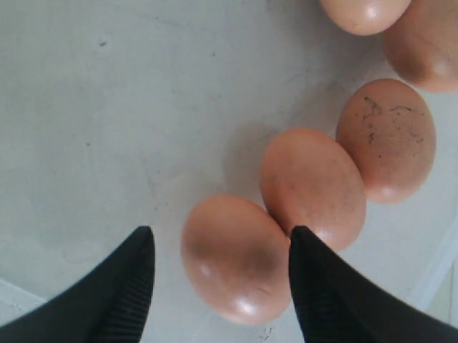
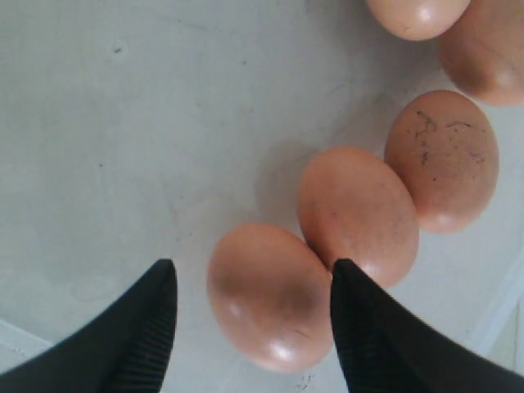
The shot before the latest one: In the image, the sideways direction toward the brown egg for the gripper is right.
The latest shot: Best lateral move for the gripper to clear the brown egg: left.
